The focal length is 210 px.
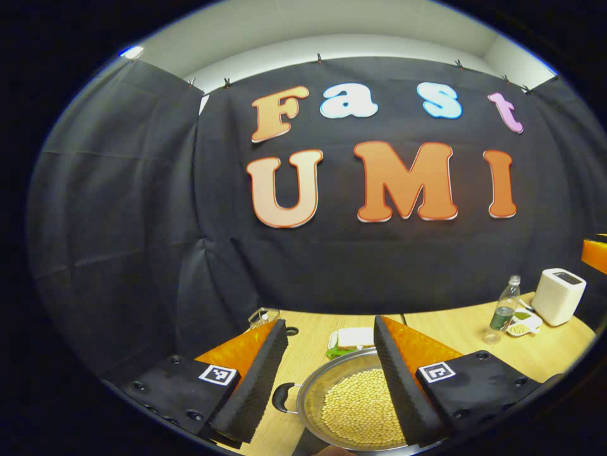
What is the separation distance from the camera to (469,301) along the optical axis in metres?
0.46

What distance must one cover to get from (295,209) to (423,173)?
40.5cm

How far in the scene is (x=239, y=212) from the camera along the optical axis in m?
0.73

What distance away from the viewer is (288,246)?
0.67m

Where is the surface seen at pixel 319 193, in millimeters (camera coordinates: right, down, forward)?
(47, -117, 595)

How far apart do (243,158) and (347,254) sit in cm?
53.2

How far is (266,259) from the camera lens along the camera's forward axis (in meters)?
0.71

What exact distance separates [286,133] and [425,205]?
50.2cm

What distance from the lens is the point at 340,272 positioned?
2.011ft

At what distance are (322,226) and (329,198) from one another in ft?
0.32

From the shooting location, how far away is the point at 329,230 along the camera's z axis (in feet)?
1.98

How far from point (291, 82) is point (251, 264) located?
80.7cm

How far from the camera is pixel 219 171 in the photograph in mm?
746

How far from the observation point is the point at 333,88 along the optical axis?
513 mm

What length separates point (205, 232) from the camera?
32.85 inches

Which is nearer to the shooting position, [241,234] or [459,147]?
[459,147]

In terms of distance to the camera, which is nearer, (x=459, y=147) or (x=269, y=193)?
(x=459, y=147)

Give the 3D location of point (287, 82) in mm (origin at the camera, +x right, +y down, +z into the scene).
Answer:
(-80, -625, 577)

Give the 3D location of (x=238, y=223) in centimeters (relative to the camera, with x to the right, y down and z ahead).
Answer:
(-24.5, -1.7, 73.7)

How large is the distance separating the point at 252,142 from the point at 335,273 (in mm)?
597

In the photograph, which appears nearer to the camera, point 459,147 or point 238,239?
point 459,147
